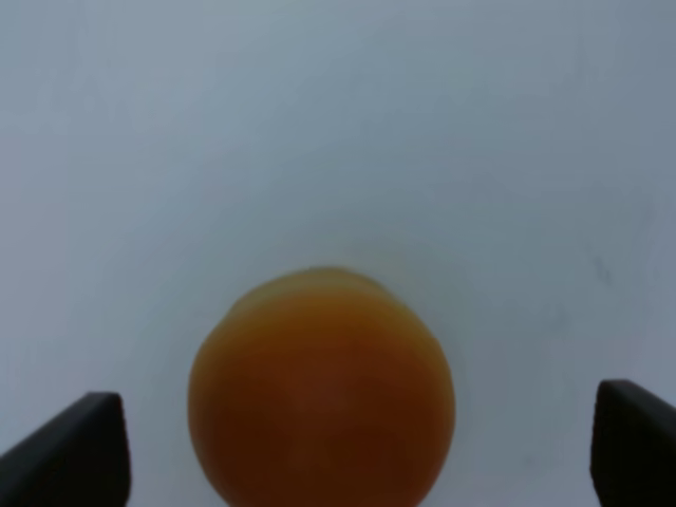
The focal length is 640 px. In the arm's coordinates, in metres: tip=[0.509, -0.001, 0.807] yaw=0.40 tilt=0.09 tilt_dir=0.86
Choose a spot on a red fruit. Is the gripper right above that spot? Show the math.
Red fruit: pixel (322, 386)
Spot straight below the gripper: (346, 380)
Offset right in the picture ≈ -0.005 m
Offset up in the picture ≈ -0.001 m
Picture right, in the arm's axes = (cos(yaw), sin(yaw)) = (cos(0.40), sin(0.40)) = (0.921, 0.389)
Picture up, in the arm's axes = (-sin(yaw), cos(yaw)) = (-0.389, 0.921)
Move = offset right × picture right + offset up × picture up = -0.005 × (0.921, 0.389) + (-0.001) × (-0.389, 0.921) = (-0.004, -0.003) m
New position = tip + move = (0.509, -0.001) + (-0.004, -0.003) = (0.505, -0.004) m
Distance to move = √((-0.004)² + (-0.003)²) = 0.005 m
Lined up (within 0.02 m)? 0.005 < 0.02, so yes
